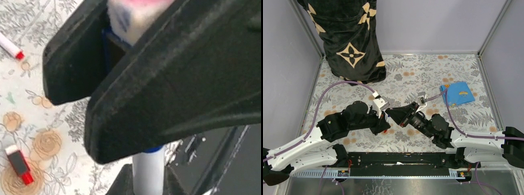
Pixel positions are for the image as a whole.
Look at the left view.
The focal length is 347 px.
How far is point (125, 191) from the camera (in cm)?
10.7
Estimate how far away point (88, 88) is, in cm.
7.5
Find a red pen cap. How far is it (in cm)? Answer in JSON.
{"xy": [18, 164], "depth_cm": 32.1}
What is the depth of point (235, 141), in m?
0.405
